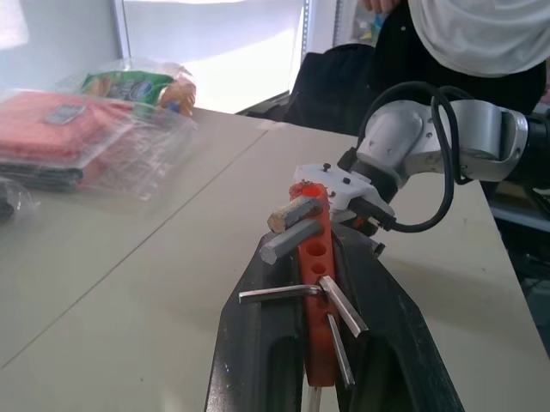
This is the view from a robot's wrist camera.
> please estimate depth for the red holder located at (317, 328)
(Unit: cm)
6.6
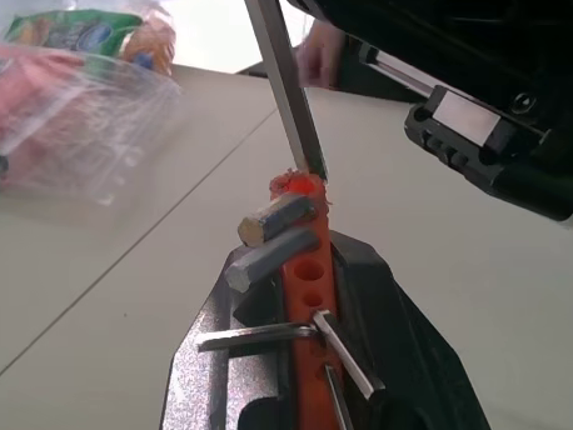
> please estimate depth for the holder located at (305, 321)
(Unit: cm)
7.2
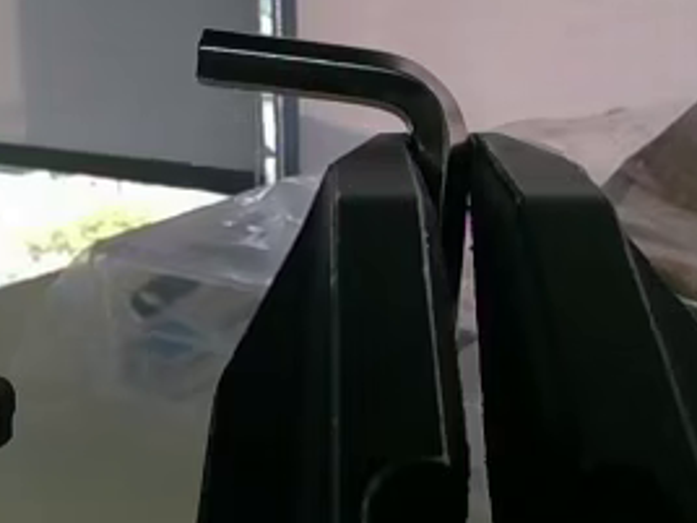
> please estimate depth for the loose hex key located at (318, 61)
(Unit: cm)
10.5
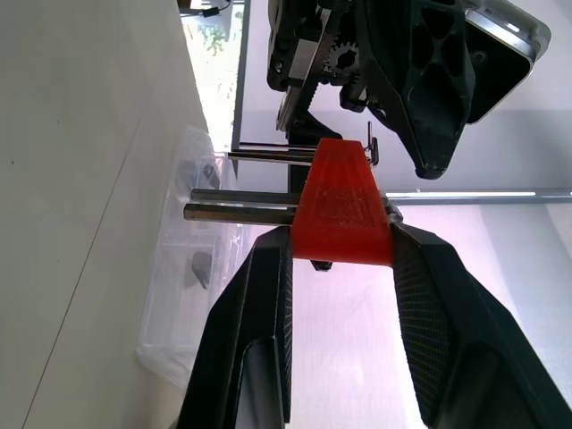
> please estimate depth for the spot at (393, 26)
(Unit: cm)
9.1
